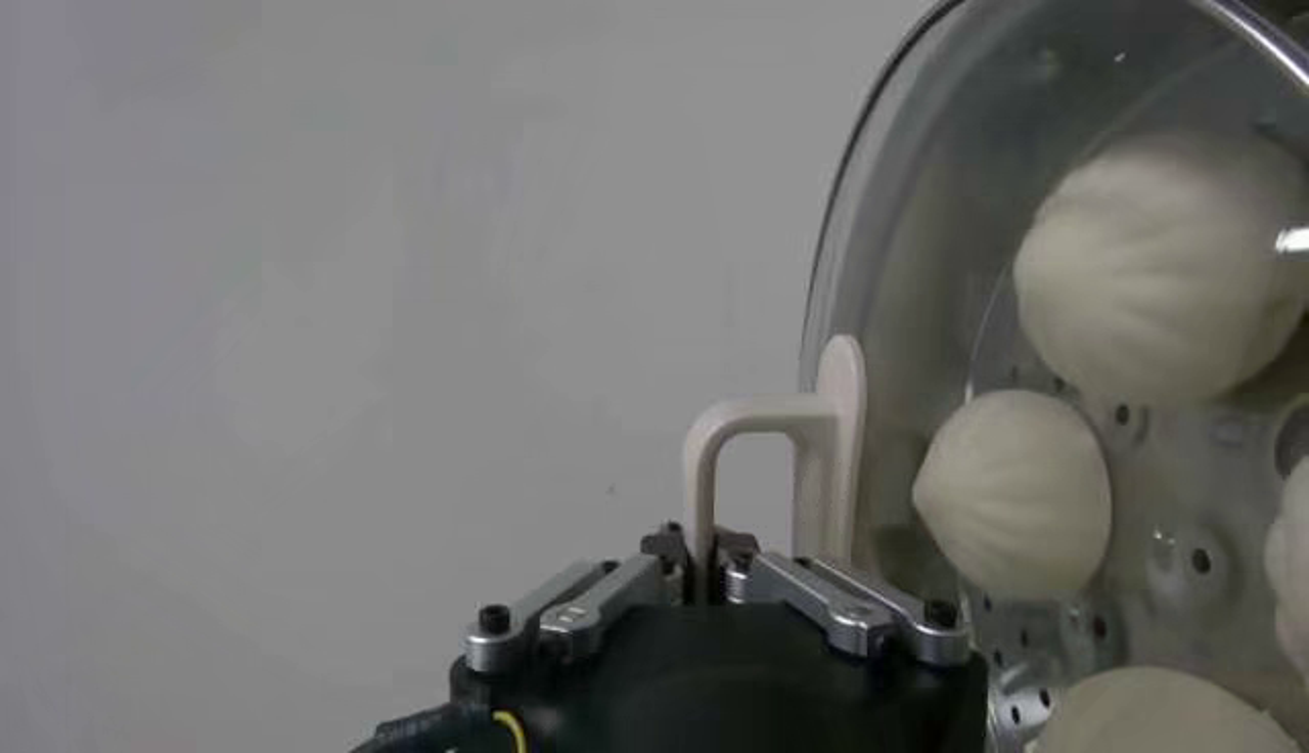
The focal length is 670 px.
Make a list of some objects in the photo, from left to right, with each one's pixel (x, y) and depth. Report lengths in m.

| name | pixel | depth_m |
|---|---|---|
| white steamed bun | [1015, 488] | 0.230 |
| white steamed bun | [1152, 273] | 0.170 |

